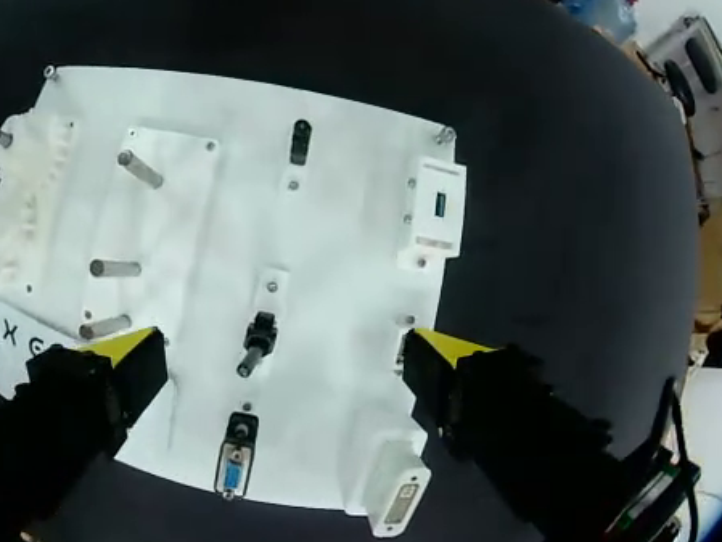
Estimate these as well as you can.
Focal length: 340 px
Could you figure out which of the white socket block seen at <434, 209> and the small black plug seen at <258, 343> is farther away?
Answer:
The white socket block
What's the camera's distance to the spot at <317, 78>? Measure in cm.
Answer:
Around 18.0 centimeters
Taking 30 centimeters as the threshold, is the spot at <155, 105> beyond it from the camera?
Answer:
No
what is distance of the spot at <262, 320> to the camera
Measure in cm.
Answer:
Around 14.6 centimeters
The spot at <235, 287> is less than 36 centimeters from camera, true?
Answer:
Yes
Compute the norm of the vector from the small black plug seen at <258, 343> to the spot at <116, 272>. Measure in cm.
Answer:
Around 7.2 centimeters
